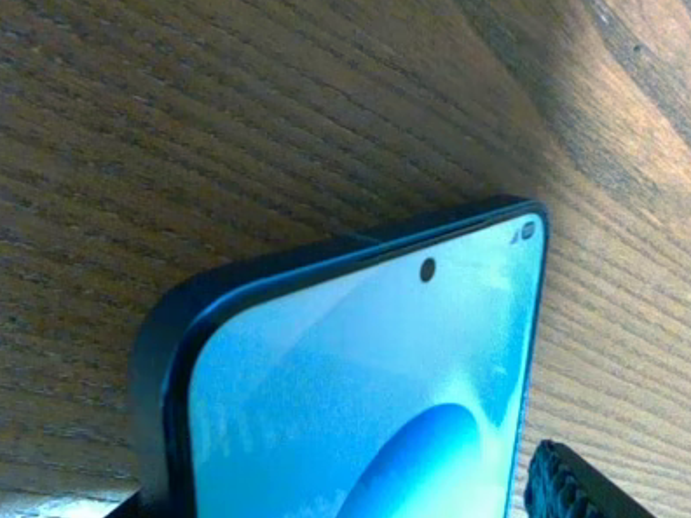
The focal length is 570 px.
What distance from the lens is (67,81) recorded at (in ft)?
0.240

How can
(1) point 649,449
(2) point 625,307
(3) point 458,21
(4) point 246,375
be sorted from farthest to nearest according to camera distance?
(1) point 649,449 → (2) point 625,307 → (3) point 458,21 → (4) point 246,375

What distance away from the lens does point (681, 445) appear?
151 mm

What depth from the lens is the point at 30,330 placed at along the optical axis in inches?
3.15

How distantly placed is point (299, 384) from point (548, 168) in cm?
6.4

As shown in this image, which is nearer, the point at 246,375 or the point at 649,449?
the point at 246,375

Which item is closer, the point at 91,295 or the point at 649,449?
the point at 91,295

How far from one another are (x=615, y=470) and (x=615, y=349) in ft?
0.124

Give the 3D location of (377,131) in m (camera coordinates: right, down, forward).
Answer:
(0.005, -0.020, 0.090)

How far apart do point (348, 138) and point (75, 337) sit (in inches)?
1.93

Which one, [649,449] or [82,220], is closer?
[82,220]

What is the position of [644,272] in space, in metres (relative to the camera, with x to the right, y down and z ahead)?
(0.068, 0.003, 0.124)

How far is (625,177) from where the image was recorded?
0.369 ft

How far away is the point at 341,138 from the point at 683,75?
0.074 m

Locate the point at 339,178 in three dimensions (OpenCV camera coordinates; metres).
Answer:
(-0.001, -0.013, 0.090)

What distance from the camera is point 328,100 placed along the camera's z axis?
0.281 feet

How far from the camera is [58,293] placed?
8.0cm

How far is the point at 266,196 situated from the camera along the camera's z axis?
0.284 ft

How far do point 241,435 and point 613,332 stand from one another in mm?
93

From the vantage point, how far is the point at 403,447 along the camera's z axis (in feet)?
0.291

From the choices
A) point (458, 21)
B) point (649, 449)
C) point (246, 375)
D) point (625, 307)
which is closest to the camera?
point (246, 375)

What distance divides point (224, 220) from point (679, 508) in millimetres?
162

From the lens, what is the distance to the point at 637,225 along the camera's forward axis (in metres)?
0.118
